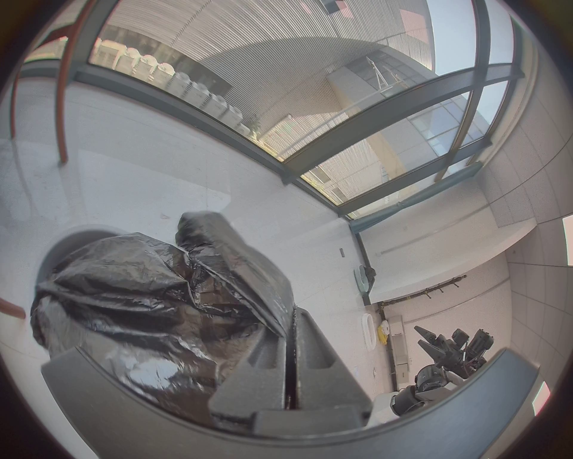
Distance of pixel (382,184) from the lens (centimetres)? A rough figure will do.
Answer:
192
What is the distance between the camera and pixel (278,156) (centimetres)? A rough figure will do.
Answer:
112
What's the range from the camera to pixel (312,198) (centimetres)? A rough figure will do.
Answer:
161
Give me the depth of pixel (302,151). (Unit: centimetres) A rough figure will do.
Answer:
111
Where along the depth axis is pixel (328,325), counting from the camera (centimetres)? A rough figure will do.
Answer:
93
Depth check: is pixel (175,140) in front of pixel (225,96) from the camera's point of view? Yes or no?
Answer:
yes
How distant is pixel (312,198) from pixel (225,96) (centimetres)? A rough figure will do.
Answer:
121
